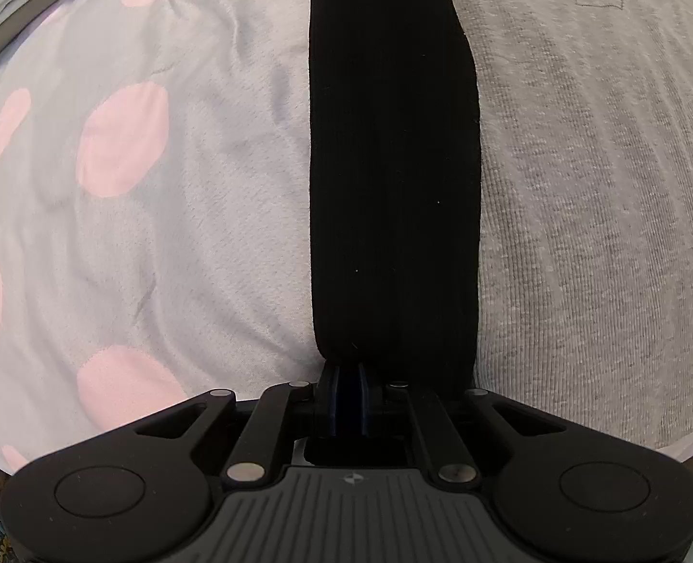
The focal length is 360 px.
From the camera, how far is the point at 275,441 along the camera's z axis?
7.0cm

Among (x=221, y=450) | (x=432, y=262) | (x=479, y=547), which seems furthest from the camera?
(x=432, y=262)

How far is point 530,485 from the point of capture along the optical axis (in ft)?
0.17

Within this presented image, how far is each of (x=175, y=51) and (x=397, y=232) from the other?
17.0 centimetres

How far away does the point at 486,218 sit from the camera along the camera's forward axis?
143 mm

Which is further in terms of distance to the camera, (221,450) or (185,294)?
(185,294)

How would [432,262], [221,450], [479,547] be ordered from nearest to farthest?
[479,547] → [221,450] → [432,262]

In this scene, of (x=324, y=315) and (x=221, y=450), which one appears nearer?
(x=221, y=450)

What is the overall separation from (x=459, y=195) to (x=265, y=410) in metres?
0.11

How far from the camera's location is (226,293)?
15.1cm

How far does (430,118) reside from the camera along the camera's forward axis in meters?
0.14

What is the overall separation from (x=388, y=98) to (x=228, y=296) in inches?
4.33

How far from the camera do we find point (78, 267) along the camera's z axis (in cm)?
16.0

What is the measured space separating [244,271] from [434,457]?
0.12 meters

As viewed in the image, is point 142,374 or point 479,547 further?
point 142,374

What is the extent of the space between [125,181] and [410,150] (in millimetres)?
146

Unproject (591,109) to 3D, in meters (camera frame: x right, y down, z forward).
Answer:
(0.129, -0.091, 0.139)

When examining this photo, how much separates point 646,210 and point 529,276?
0.09 meters

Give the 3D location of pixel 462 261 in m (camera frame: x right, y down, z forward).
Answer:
(0.046, -0.008, 0.135)

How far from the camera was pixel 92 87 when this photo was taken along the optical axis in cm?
16.6

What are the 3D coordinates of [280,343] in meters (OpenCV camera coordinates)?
(-0.028, 0.026, 0.148)

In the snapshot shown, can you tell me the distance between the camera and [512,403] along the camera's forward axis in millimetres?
84

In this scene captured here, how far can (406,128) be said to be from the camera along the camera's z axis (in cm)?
13.6
